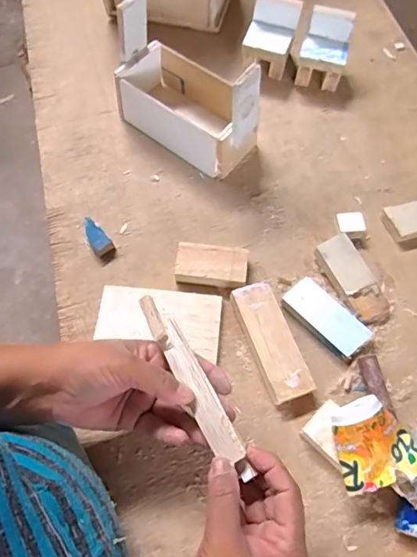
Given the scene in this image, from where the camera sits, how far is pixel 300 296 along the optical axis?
468mm

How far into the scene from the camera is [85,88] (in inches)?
24.11

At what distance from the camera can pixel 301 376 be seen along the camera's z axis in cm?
43.4

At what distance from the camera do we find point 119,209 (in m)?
0.533

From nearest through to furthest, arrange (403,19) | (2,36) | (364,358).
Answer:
(364,358) → (403,19) → (2,36)

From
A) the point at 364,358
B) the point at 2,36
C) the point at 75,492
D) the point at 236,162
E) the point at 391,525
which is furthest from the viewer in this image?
the point at 2,36

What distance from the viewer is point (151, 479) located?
1.353 ft

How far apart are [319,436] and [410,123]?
0.415 m

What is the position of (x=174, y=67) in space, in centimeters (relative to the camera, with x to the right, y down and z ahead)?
(-4.1, -25.6, 56.8)

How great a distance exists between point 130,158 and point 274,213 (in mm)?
187

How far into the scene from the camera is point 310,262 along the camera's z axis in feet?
1.663

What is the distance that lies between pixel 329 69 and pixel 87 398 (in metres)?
0.489

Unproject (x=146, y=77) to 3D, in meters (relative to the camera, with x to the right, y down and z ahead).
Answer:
(-0.076, -0.243, 0.568)

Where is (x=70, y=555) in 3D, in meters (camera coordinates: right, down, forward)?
(-0.076, 0.151, 0.256)

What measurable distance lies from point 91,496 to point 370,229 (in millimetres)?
387

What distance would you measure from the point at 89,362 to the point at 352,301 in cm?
26.9

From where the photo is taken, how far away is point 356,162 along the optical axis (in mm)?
563

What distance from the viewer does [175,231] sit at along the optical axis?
1.705 feet

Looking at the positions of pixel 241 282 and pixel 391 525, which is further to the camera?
pixel 241 282

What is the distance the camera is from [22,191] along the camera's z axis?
142.9 centimetres

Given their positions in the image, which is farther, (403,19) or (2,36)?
(2,36)

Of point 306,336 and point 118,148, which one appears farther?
point 118,148

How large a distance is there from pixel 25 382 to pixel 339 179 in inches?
15.89
